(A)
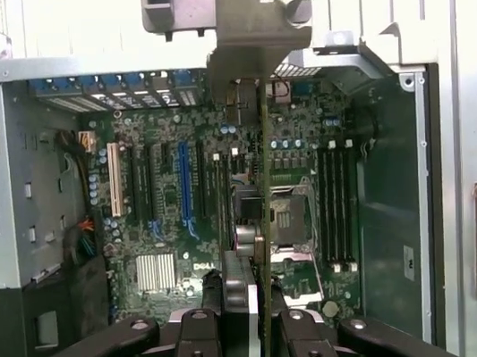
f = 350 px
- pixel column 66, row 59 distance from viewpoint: 26.2cm
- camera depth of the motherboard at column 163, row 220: 41.9cm
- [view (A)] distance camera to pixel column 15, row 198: 27.2cm
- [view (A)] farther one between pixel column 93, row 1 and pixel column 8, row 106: Pixel column 93, row 1
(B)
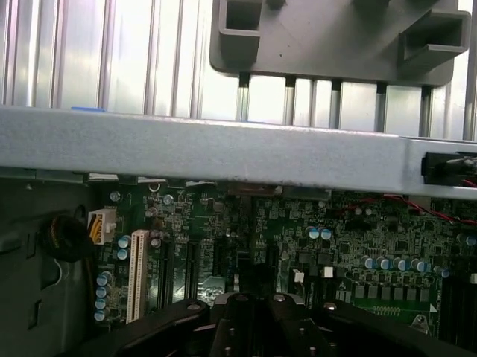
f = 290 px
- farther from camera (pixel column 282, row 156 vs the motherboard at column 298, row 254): The motherboard at column 298, row 254
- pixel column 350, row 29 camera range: 24.6cm
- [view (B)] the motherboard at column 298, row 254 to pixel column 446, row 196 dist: 15.6cm
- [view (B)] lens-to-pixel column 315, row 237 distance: 22.5cm
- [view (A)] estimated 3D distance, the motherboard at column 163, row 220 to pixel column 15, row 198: 17.5cm
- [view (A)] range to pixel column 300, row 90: 41.7cm
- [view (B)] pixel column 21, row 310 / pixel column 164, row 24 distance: 23.1cm
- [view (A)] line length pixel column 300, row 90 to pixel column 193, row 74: 15.9cm
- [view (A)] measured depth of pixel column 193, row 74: 30.5cm
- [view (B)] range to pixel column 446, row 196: 8.3cm
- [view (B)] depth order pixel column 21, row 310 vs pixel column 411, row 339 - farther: Pixel column 21, row 310
